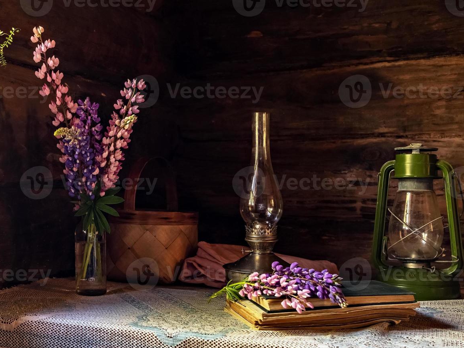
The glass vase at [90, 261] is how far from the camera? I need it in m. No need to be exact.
Around 1.55 meters
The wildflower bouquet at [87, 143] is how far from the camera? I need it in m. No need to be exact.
Around 1.54 meters
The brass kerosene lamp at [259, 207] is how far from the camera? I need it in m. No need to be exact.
Around 1.57 meters
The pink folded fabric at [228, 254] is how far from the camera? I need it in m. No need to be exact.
Around 1.82 meters
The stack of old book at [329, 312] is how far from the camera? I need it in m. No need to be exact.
Around 1.31 meters
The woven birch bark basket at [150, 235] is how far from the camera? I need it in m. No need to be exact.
Around 1.68 meters
